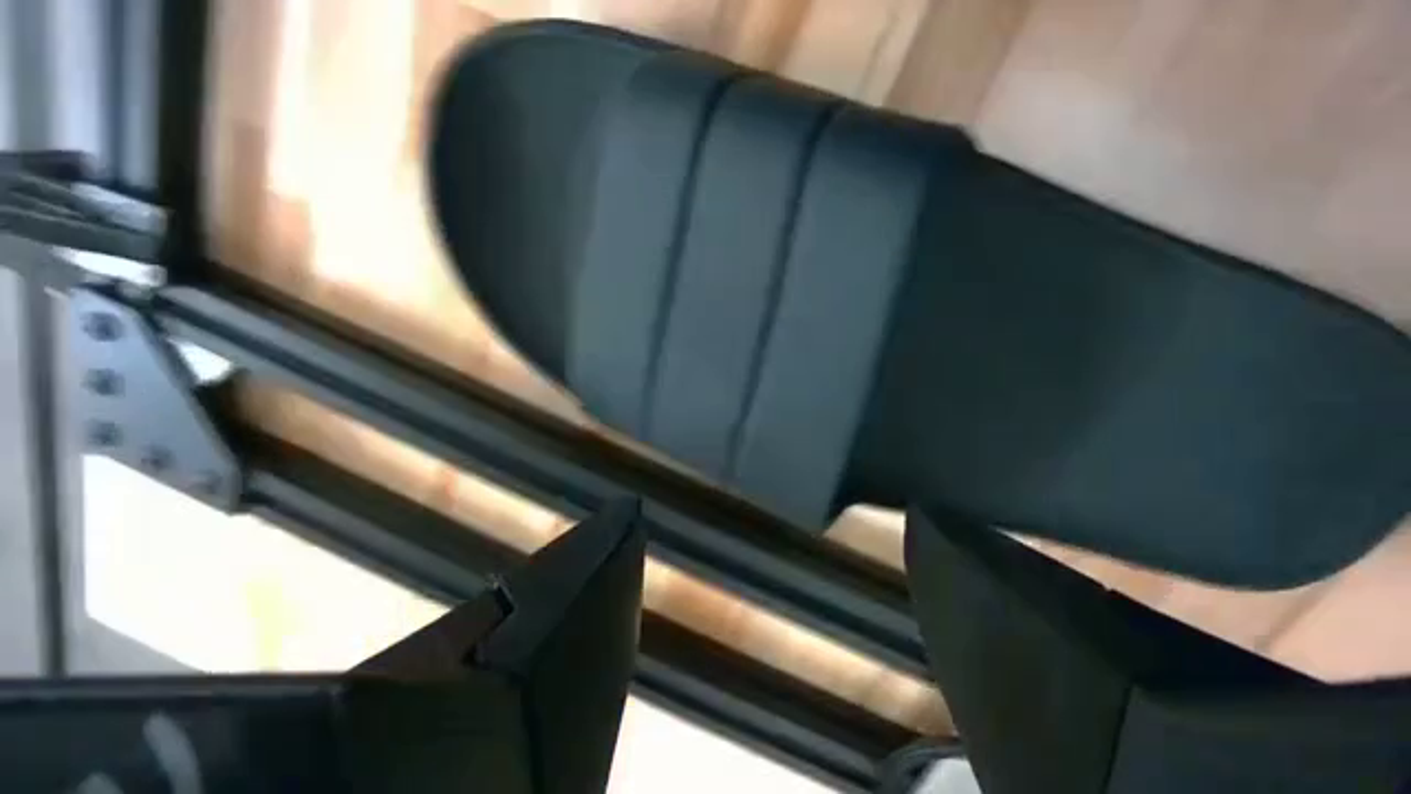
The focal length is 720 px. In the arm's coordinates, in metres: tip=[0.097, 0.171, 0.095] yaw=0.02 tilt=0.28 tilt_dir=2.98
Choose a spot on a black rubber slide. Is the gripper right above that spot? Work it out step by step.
Black rubber slide: pixel (830, 305)
Where the gripper would land: (826, 416)
Gap right in the image ≈ 0.000 m
Gap up in the image ≈ 0.026 m
Image right, in the arm's axes = (cos(yaw), sin(yaw)) = (cos(0.02), sin(0.02)) = (1.000, 0.020)
Image up, in the arm's axes = (-sin(yaw), cos(yaw)) = (-0.020, 1.000)
Move = gap right × image right + gap up × image up = 0.000 × (1.000, 0.020) + 0.026 × (-0.020, 1.000) = (-0.001, 0.026) m
Target = tip + move = (0.097, 0.171) + (-0.001, 0.026) = (0.096, 0.197) m
Length of the move = √((-0.001)² + 0.026²) = 0.026 m
Lined up (within 0.02 m)? 0.026 ≥ 0.02, so no
